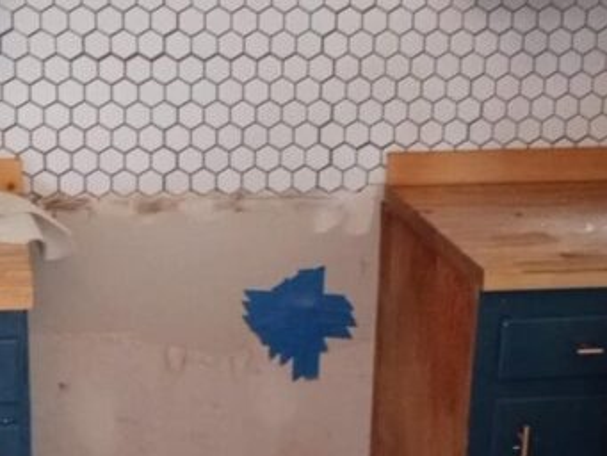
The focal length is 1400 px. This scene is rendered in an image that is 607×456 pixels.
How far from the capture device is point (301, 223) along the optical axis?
276 centimetres

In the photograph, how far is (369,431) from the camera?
290 cm

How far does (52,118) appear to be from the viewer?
8.56ft

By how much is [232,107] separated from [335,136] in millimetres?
211

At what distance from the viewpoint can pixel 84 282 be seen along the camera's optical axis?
8.85ft

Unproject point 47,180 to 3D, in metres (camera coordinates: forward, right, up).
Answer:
(2.64, -0.48, 0.09)

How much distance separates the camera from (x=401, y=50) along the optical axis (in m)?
2.71

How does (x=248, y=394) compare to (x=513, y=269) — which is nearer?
(x=513, y=269)

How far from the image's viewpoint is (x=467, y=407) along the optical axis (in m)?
2.29

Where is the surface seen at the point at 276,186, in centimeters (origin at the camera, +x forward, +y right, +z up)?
(274, -5, 8)

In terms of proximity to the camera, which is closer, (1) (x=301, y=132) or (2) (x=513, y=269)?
(2) (x=513, y=269)

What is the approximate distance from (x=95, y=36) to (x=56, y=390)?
0.70m

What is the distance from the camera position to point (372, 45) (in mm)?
2694

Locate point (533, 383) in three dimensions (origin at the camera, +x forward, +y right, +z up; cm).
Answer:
(229, 37, -25)

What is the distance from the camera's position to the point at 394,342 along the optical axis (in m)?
2.72

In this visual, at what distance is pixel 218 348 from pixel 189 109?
0.48 m

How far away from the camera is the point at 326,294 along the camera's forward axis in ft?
9.16

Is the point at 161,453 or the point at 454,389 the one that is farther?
the point at 161,453

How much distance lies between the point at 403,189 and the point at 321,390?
1.48 feet

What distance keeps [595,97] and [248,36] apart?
717 mm

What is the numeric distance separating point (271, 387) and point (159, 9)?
79cm
